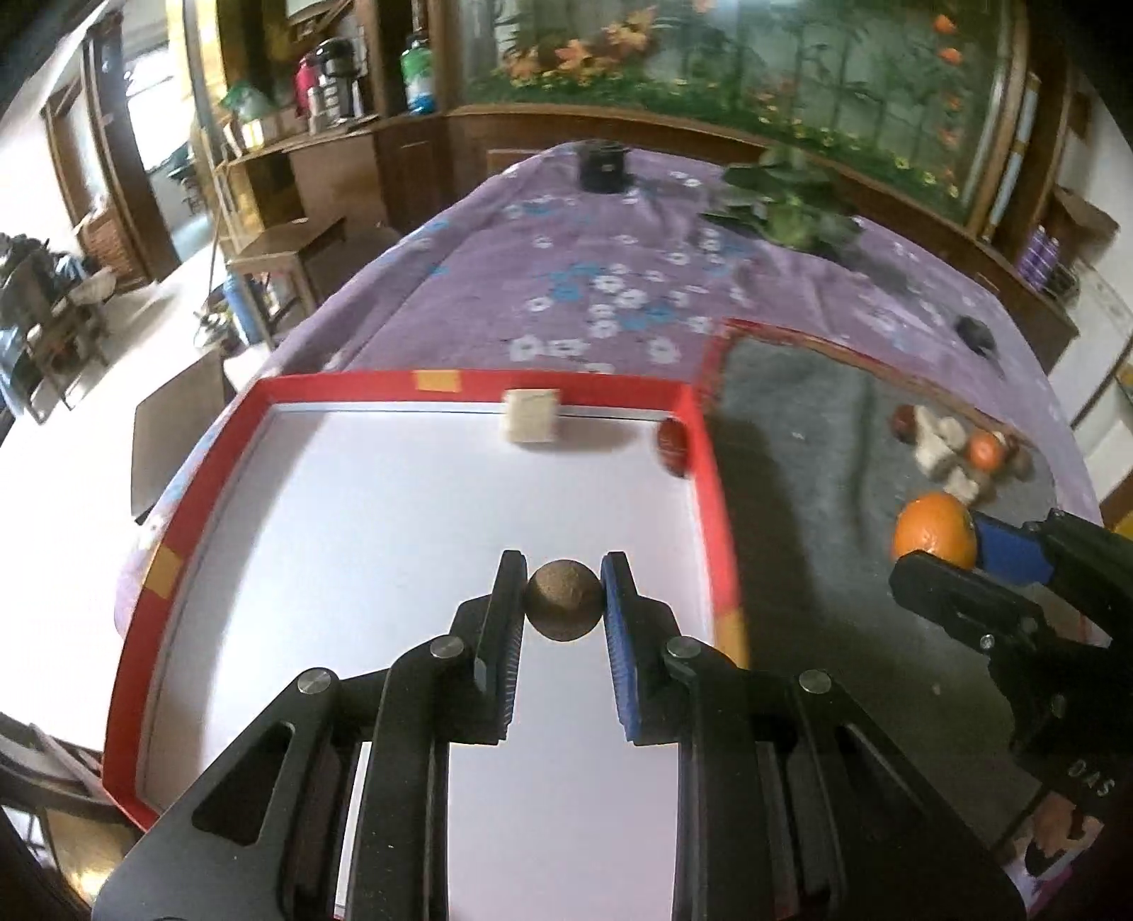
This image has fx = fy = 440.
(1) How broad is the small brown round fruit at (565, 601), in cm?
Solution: Somewhere near 2.1 cm.
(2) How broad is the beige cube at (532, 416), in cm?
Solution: Somewhere near 2.7 cm.
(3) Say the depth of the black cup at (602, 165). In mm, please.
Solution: I'd estimate 429 mm.
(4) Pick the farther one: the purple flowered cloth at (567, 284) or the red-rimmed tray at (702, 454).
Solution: Farther: the purple flowered cloth
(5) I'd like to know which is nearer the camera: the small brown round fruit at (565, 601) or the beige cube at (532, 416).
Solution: the small brown round fruit
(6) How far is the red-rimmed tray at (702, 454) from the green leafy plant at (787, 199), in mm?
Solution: ~353 mm
